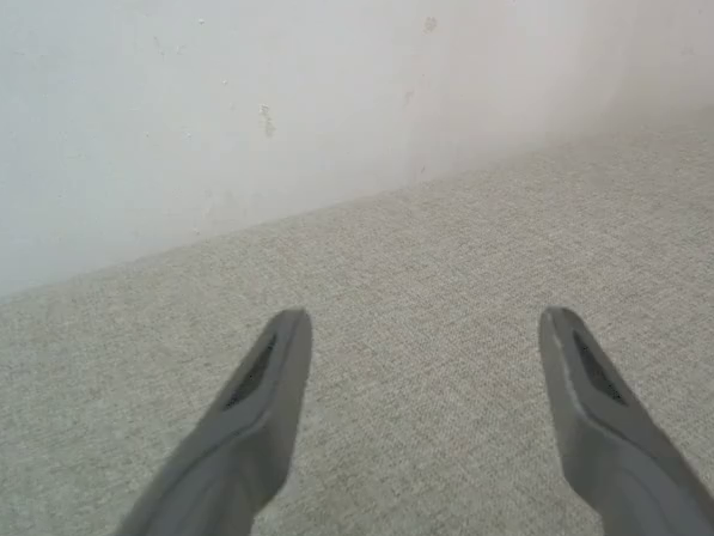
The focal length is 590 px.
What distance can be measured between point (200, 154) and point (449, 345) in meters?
0.253

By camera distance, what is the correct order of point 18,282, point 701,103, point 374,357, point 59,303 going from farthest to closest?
point 701,103 > point 18,282 > point 59,303 > point 374,357

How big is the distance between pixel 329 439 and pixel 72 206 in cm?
27.2

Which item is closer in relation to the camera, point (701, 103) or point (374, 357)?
point (374, 357)

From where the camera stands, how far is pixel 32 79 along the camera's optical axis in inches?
12.65

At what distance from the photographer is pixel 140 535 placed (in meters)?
0.066

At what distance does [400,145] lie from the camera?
44.5 centimetres

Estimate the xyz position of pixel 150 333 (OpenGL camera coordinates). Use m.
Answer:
(-0.069, -0.022, -0.212)

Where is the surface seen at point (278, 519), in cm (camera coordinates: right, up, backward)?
(-1.8, -5.8, -14.2)

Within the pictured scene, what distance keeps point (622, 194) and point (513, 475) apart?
6.58 inches

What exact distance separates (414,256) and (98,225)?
231mm

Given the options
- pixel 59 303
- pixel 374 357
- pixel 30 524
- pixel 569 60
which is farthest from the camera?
pixel 569 60

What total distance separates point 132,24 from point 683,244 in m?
0.296

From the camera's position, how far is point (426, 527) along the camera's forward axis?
0.443 ft

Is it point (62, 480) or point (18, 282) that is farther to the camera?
point (18, 282)

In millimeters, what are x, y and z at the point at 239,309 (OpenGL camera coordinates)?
(-40, -14, -216)

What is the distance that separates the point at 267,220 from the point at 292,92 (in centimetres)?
9.2

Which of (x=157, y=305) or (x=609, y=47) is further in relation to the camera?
(x=609, y=47)

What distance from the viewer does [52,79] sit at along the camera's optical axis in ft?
1.066

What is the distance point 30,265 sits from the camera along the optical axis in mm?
374

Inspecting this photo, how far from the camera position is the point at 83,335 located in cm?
21.5

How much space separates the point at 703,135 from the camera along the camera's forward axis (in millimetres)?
315

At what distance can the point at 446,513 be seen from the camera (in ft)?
0.449
